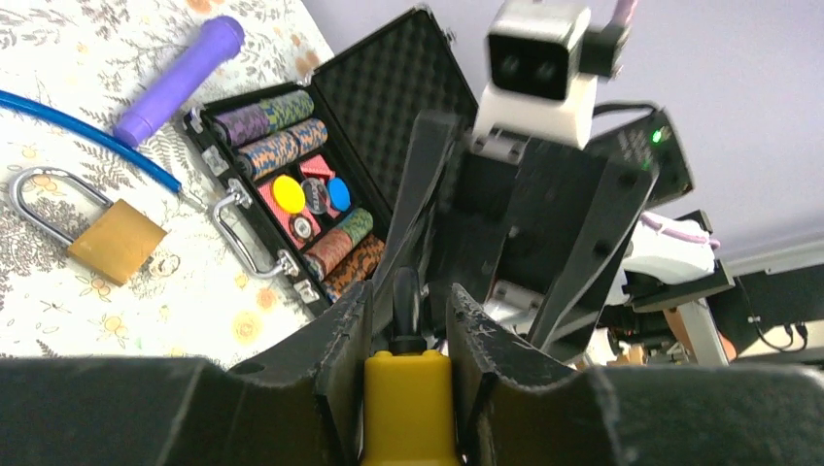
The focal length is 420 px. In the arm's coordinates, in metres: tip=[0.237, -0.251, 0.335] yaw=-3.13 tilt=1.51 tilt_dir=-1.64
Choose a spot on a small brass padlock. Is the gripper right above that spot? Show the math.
Small brass padlock: at (113, 248)
Where the gripper would land: (71, 410)
Error right in the image ≈ -0.027 m, ignoring height (the point only appears right of the landing spot because of the viewpoint)
Error up in the image ≈ 0.124 m
Image right, in the arm's axes = (cos(yaw), sin(yaw)) = (cos(-3.13), sin(-3.13)) = (-1.000, -0.012)
Image up, in the arm's axes = (-sin(yaw), cos(yaw)) = (0.012, -1.000)
Move = error right × image right + error up × image up = -0.027 × (-1.000, -0.012) + 0.124 × (0.012, -1.000) = (0.028, -0.124) m
New position = tip + move = (0.237, -0.251) + (0.028, -0.124) = (0.265, -0.375) m
Length of the move = √(0.028² + (-0.124)²) = 0.127 m
Lined up (within 0.02 m)? 0.127 ≥ 0.02, so no
